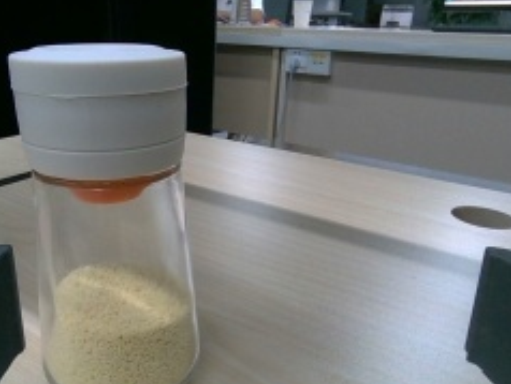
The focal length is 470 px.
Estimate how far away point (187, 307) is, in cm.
17.4
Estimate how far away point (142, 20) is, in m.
1.491
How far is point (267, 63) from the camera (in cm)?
183.0
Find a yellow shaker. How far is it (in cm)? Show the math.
Location: (112, 228)
Edges: (38, 232), (186, 225)
Size in the image = √((186 − 38)² + (232 − 225)²) = 148 px
Real size ≈ 5.0 cm
Depth = focal length × real size / size in the image = 470 × 5.0 / 148 = 15.9 cm
